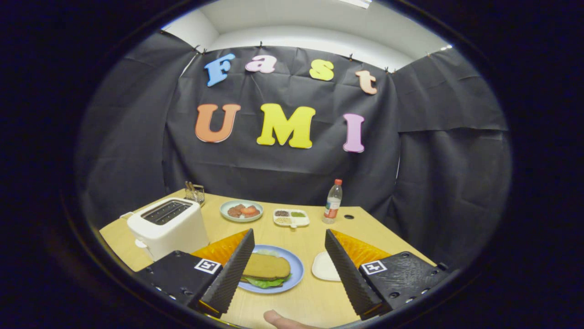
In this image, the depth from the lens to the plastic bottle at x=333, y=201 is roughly 61 centimetres.
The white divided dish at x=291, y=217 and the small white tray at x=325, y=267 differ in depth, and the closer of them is the small white tray.
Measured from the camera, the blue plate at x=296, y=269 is 29 centimetres away.
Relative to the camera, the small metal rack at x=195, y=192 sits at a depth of 56 centimetres.
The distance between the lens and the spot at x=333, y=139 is 95 centimetres.
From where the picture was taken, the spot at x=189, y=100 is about 78 centimetres away.
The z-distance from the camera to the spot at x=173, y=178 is 81 centimetres.
